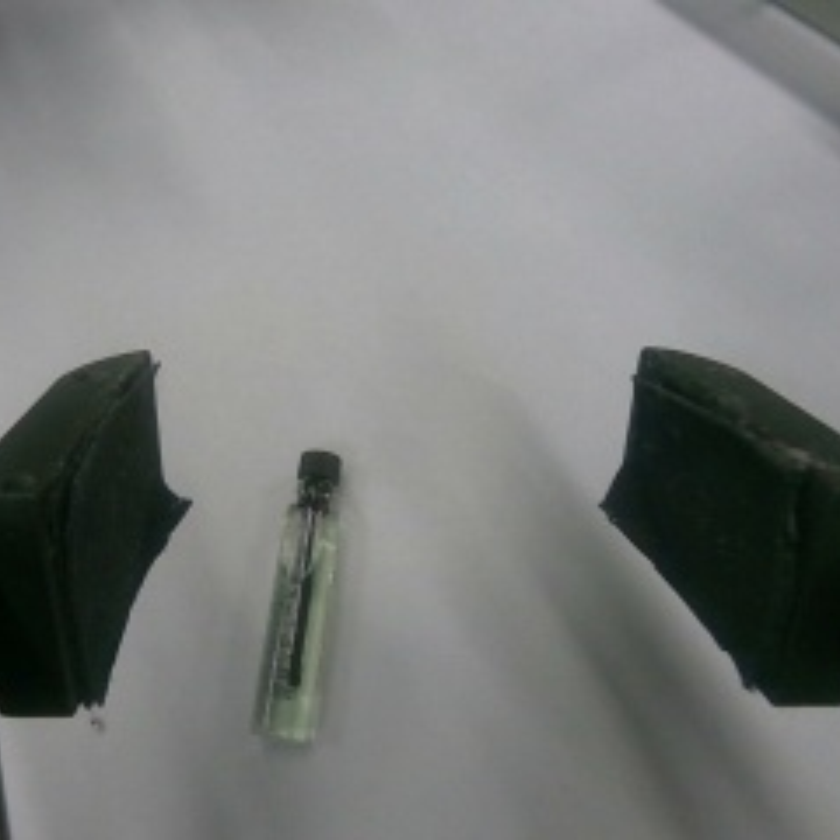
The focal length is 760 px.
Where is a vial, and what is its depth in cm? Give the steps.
Location: (299, 607)
Edges: (283, 739), (317, 454)
Size in pixels = sqrt((317 - 283)^2 + (739 - 454)^2) = 287 px
True size: about 5.0 cm
Distance from the camera = focal length * true size / size in pixels = 760 * 5.0 / 287 = 13.2 cm
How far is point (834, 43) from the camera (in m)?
0.154
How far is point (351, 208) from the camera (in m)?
0.175
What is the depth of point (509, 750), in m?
0.122
